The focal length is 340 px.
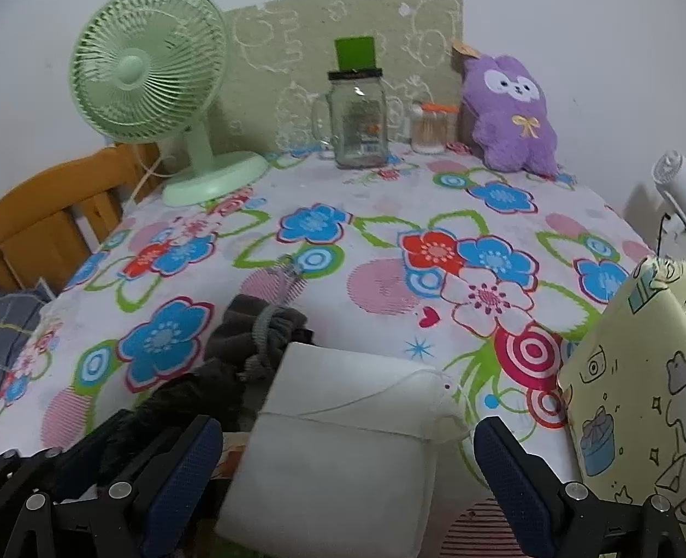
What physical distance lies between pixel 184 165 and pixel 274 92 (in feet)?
0.715

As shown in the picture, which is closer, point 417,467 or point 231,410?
point 417,467

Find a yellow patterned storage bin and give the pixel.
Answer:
[678,418]

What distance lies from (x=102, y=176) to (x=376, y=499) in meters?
0.725

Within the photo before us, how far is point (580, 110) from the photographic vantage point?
470 mm

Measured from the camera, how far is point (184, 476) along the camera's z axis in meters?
0.076

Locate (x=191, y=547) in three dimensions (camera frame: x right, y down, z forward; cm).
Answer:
(-6.0, 10.0, 8.9)

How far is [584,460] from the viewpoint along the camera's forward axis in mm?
111

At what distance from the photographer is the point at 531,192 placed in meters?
0.367

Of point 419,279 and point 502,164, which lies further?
point 502,164

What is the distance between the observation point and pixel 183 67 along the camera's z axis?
29.3cm

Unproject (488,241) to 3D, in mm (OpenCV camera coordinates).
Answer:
(130, -36, 283)

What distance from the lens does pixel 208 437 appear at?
0.314 feet

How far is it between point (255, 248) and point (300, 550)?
0.860 feet

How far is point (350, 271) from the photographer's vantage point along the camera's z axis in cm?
26.3

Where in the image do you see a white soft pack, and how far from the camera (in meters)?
(345,445), 0.105 meters

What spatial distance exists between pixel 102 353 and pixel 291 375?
0.200 meters

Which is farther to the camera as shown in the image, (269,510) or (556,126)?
(556,126)

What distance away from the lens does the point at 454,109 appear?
0.425 m
